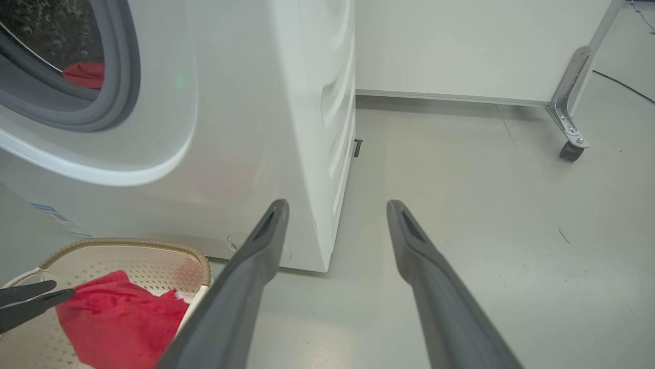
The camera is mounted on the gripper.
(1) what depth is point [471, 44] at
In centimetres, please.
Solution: 61.6 cm, roughly.
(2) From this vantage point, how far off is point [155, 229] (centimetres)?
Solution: It's 40.6 cm away.
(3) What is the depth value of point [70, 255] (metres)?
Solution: 0.358 m from the camera.
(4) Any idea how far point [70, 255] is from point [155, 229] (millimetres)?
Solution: roughly 117 mm
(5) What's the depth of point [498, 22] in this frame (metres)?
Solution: 0.567 m from the camera.
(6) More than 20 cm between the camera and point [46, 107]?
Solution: yes
